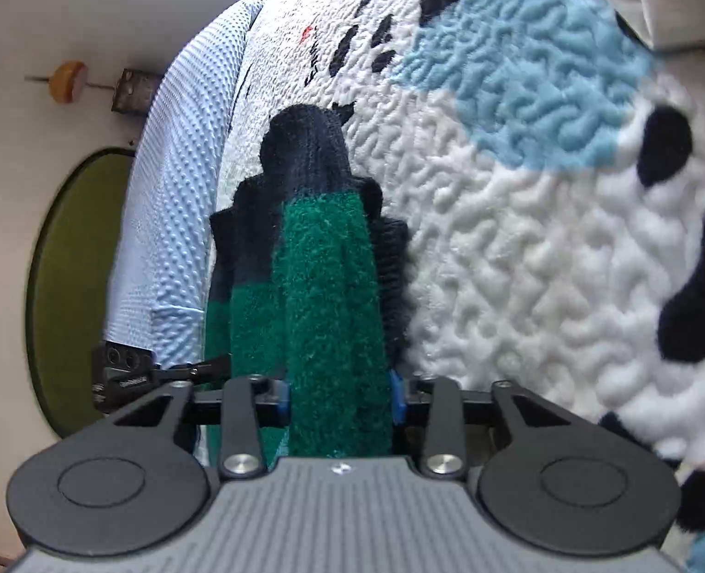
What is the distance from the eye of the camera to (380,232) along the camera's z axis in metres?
0.16

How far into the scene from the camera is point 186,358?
1.744 feet

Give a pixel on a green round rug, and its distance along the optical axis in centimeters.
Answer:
(65,282), 112.6 centimeters

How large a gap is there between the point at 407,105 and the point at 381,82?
1.59 inches

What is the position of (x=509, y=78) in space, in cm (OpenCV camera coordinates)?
(6.7, -8.7, 11.5)

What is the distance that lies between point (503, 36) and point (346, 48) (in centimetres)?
17.1

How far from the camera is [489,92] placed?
0.12m

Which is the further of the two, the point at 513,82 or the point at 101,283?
the point at 101,283

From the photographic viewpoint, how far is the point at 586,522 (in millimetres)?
37

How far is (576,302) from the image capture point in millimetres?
91

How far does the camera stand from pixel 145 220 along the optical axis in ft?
2.60

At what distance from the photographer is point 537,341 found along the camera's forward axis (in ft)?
0.33

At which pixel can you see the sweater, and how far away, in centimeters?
[323, 282], 11.7 centimeters

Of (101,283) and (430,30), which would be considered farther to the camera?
(101,283)

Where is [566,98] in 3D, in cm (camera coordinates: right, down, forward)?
(7.9, -6.8, 9.4)

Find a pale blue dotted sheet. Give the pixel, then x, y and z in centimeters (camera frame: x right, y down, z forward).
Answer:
(171,190), at (-34.9, -18.7, 58.6)

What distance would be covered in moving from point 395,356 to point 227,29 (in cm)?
99.1

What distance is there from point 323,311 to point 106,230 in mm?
1626

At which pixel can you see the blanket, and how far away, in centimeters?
(516, 258), 11.2 centimeters

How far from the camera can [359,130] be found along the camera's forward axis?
209 millimetres

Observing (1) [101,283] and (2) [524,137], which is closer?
(2) [524,137]
